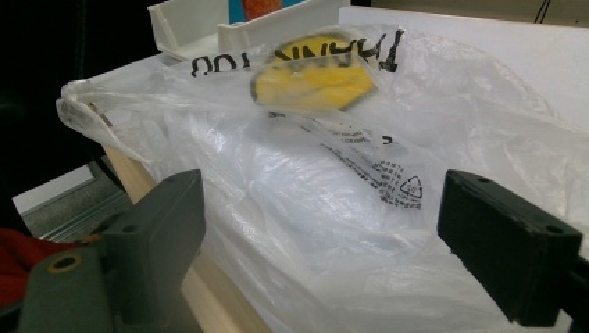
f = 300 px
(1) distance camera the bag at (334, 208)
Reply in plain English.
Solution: From the lens, the bag at (334, 208) is about 20.7 cm away.
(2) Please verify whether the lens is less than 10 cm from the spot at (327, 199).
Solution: no
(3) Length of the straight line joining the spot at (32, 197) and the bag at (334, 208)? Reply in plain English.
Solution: A string stretched from the spot at (32, 197) to the bag at (334, 208) would measure 165.5 cm.
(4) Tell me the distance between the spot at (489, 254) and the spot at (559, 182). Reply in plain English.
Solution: The spot at (489, 254) and the spot at (559, 182) sit about 17.5 cm from each other.
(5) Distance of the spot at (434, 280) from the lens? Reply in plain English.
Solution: In camera coordinates, the spot at (434, 280) has a depth of 16.3 cm.
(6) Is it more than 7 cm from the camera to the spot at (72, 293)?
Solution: no
